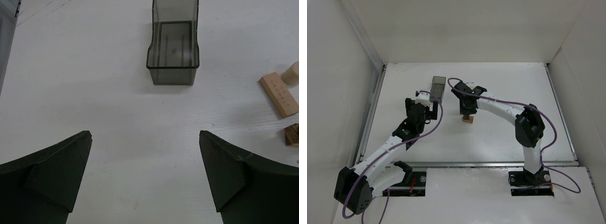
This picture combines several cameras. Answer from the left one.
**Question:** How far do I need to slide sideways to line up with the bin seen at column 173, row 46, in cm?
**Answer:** 5.1 centimeters right

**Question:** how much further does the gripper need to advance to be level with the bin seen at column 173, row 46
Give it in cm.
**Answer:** ~24.9 centimeters

